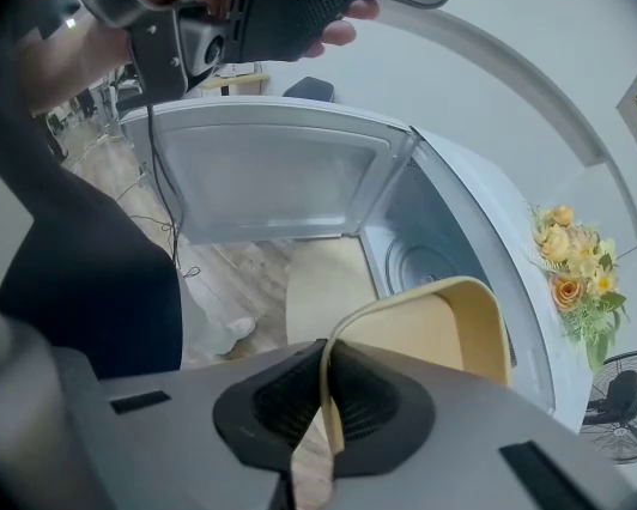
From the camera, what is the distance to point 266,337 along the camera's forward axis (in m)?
0.902

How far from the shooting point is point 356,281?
35.6 centimetres

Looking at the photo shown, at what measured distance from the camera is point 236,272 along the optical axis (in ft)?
3.378

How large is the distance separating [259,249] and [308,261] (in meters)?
0.840

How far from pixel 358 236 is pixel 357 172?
0.567 ft

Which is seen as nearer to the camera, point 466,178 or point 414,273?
point 466,178

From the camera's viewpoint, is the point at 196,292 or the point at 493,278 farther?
the point at 196,292

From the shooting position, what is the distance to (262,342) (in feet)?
2.900

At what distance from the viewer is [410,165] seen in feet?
0.778

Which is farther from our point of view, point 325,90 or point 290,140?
point 325,90

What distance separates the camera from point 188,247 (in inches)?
40.92

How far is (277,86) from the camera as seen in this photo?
1.201 m

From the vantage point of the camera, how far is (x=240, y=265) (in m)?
1.053

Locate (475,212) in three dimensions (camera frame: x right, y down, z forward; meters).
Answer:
(0.155, -0.042, 0.140)

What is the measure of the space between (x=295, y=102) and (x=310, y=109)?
0.061 ft

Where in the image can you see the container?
[434,328]

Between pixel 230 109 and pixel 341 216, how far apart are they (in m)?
0.255

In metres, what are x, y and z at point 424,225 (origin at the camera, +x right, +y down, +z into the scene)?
(0.266, -0.073, 0.408)
